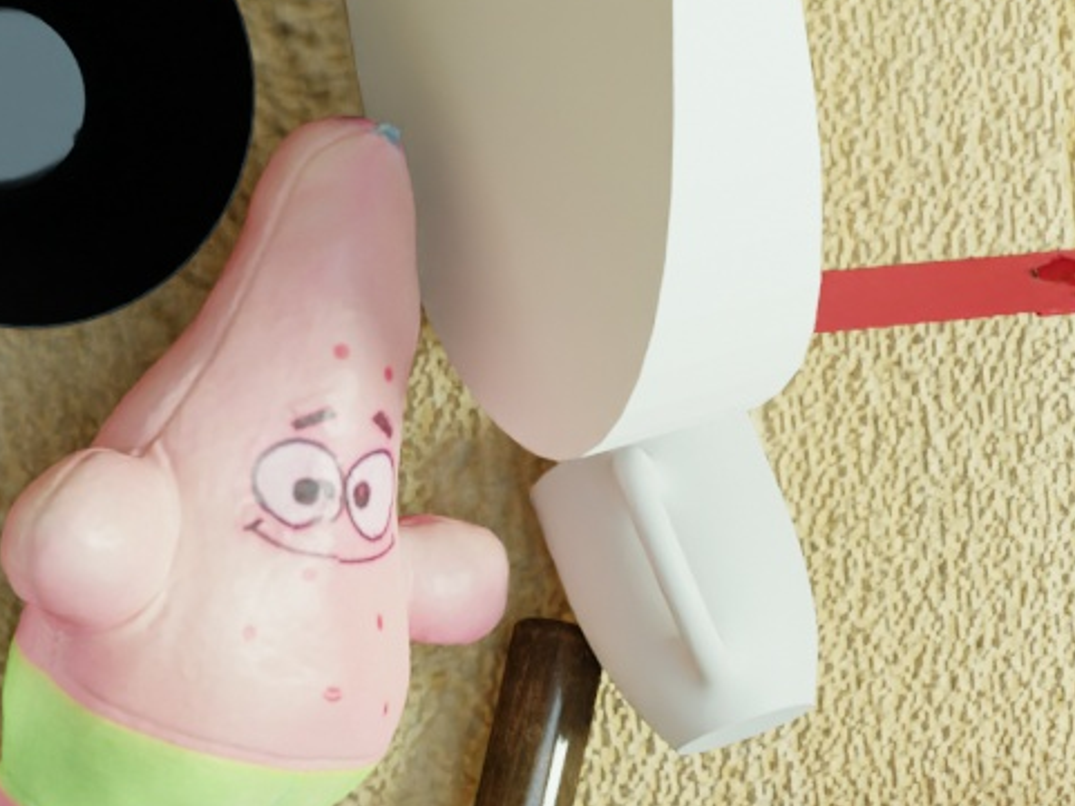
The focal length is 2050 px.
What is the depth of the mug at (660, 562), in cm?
60.3
